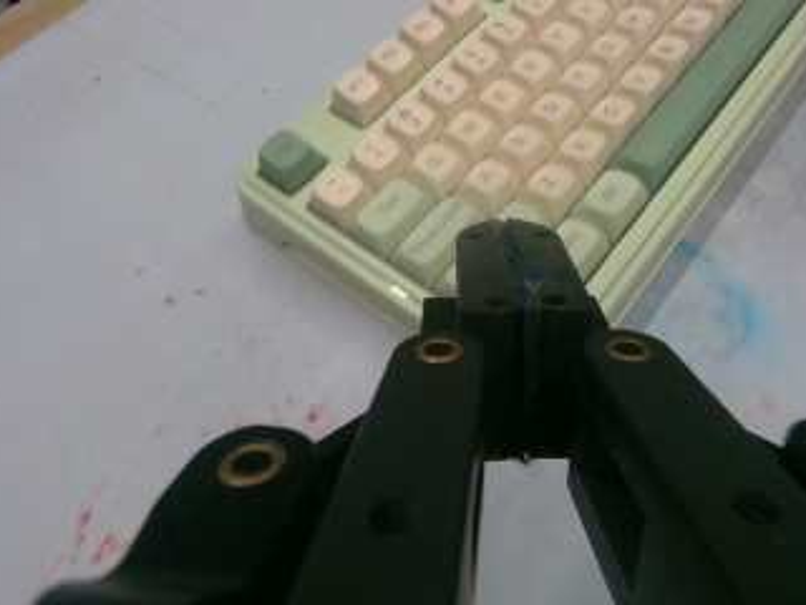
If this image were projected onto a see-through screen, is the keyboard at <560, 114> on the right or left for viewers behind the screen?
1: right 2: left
2
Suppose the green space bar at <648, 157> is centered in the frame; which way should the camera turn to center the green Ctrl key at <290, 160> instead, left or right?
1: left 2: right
1
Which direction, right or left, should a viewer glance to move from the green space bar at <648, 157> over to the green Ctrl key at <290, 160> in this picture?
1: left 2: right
1
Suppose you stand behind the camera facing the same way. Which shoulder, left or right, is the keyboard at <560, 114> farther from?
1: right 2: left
2
